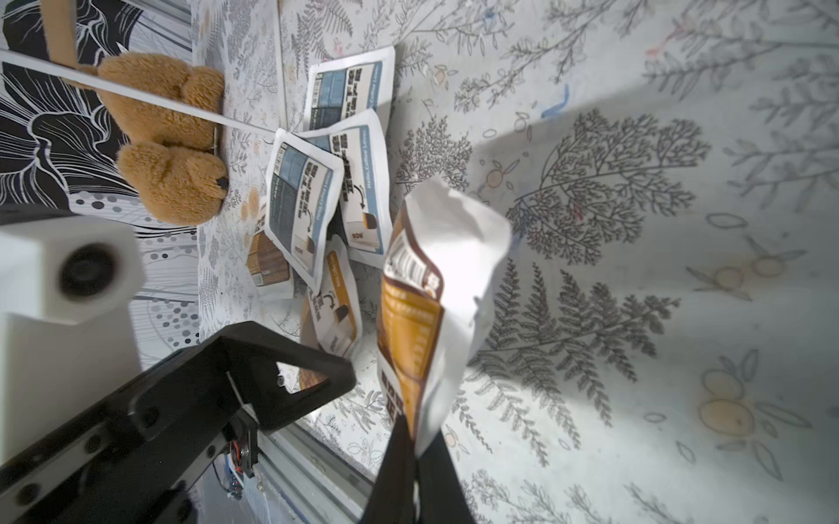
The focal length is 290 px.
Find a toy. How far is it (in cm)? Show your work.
Location: (176, 177)
Edge pixels: (163, 220), (178, 146)
Size in the image = √((178 − 163)² + (220 − 146)²) = 76 px
True size ≈ 10.6 cm
Depth = focal length × true size / size in the image = 290 × 10.6 / 76 = 40.4 cm
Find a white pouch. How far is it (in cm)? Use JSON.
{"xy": [354, 139], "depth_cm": 19.0}
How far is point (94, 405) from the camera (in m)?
0.126
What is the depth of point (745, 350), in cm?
9.5
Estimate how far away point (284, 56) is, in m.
0.322
